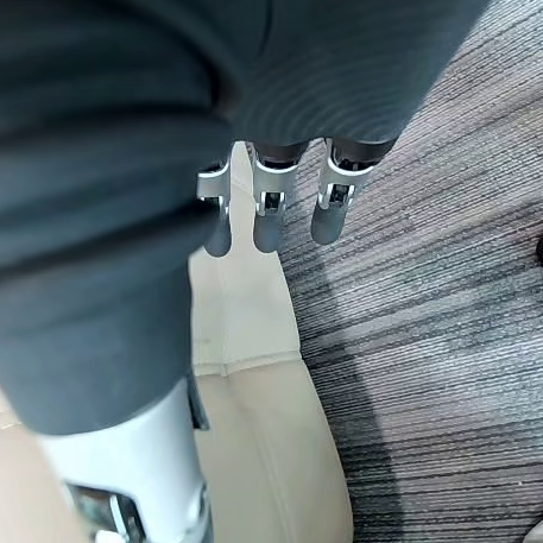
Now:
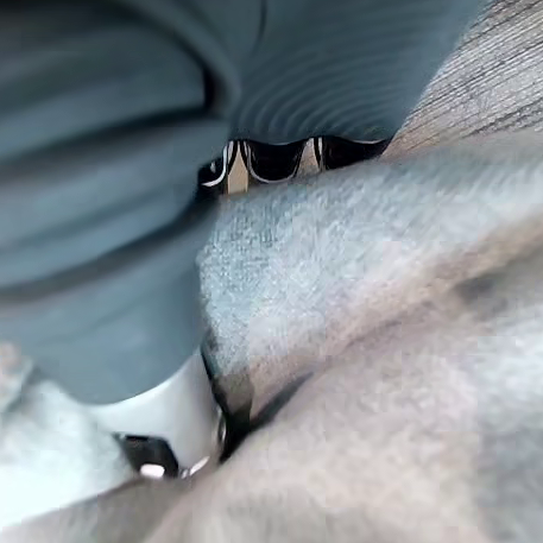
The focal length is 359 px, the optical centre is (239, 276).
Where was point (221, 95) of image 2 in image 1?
on the gripper
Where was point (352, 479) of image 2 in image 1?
out of view
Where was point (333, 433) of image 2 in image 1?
out of view
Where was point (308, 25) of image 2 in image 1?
on the gripper
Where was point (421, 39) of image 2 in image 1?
on the gripper
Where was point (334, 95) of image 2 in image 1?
on the gripper
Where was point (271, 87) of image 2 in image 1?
on the gripper
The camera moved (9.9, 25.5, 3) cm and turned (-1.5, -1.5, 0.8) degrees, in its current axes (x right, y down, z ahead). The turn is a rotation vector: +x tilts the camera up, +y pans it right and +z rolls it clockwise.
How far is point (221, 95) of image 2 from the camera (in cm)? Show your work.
Same point in image 1: it moves with the camera, so can't triangulate
Depth by eye: about 4.9 cm
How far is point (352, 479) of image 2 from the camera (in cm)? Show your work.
Same point in image 1: out of view, so can't triangulate
Depth by eye: about 4.8 cm
